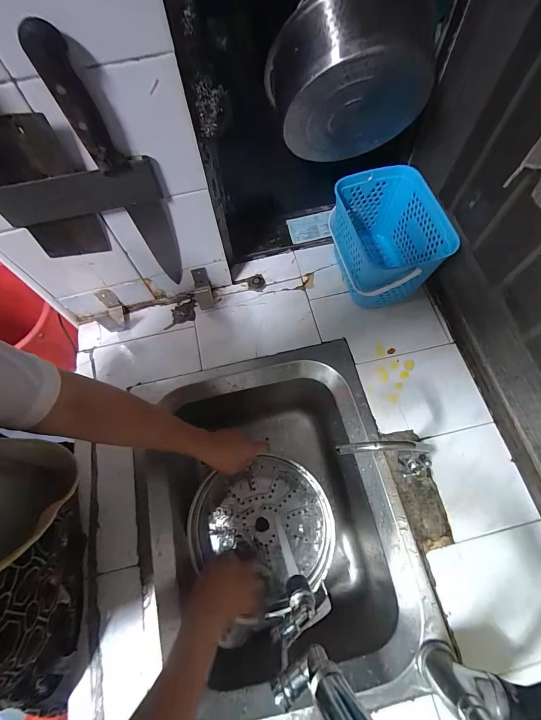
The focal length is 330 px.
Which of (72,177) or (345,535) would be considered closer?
(72,177)

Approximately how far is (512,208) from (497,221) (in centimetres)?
2.9

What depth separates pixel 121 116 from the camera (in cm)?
35.7

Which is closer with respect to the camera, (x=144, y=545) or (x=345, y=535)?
(x=144, y=545)

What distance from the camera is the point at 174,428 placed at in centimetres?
45.5

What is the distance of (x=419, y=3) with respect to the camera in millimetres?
363

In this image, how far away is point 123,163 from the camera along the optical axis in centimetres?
38.5

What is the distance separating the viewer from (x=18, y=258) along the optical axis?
0.48m

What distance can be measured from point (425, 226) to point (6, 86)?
1.870ft

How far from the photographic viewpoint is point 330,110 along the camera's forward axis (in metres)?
0.41

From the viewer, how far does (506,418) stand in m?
0.51

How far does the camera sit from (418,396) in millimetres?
556

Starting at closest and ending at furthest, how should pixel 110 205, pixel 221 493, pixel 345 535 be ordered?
pixel 110 205, pixel 221 493, pixel 345 535

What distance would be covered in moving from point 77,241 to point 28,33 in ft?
0.78

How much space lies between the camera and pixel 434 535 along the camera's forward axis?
47.6 cm

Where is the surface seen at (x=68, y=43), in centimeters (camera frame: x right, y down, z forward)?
(-17.6, -27.6, 28.6)

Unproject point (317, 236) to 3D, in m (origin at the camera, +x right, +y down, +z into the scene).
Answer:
(0.096, -0.252, 0.669)

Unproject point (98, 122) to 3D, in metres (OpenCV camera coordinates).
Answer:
(-0.176, -0.244, 0.336)

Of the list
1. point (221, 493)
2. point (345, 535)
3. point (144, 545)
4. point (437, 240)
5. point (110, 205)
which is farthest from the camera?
point (345, 535)

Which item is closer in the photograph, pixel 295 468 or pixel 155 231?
pixel 155 231

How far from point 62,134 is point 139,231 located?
0.15 meters

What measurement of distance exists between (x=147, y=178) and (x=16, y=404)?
11.82 inches

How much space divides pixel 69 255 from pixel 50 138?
184 mm
